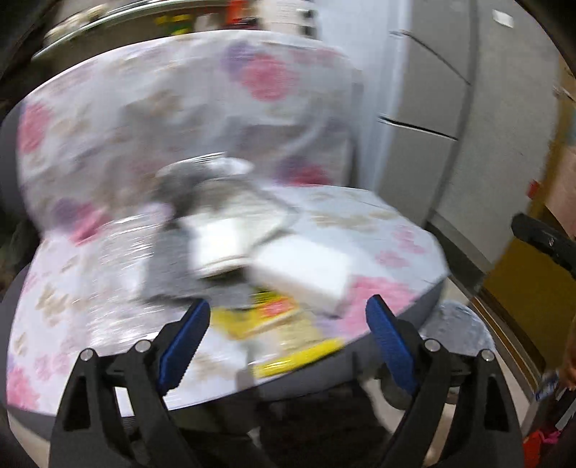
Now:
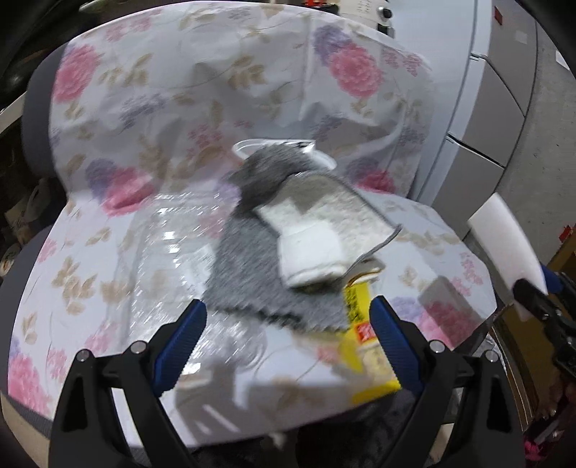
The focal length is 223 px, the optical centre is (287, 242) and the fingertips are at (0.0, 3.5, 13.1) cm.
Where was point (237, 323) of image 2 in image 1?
[162, 312]
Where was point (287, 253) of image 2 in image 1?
[196, 250]
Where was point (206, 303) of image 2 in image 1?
[140, 299]
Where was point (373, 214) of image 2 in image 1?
[274, 205]
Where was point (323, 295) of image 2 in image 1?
[233, 282]
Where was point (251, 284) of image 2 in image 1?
[167, 278]
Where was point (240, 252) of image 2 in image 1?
[162, 255]
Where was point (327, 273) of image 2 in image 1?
[228, 262]
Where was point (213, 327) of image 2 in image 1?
[145, 317]
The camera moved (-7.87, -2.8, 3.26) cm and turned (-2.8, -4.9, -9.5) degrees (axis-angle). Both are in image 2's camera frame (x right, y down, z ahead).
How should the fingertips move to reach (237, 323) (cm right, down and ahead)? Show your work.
In image 1: (162, 312)
Lens distortion: too large to triangulate
Depth by eye ≈ 17.8 cm
Right of the camera ≈ -4.3 cm
Down from the camera ≈ 6.9 cm
Offset = (right, down, depth) - fingertips = (-4.3, 6.9, 17.8) - (0.0, 3.5, 13.1) = (-4.3, 3.4, 4.7) cm
Between the fingers? no
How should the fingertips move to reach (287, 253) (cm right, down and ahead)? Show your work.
In image 1: (196, 250)
Lens distortion: too large to triangulate
Depth by eye ≈ 19.5 cm
Right of the camera = (x - centre x) · depth / focal length = (287 - 287) · 19.5 / 223 = 0.0 cm
Down from the camera = (y - centre y) · depth / focal length = (253 - 242) · 19.5 / 223 = 1.0 cm
Offset = (right, down, depth) - fingertips = (0.0, 1.0, 19.5) - (0.0, 3.5, 13.1) = (0.0, -2.5, 6.4) cm
Between the fingers? no
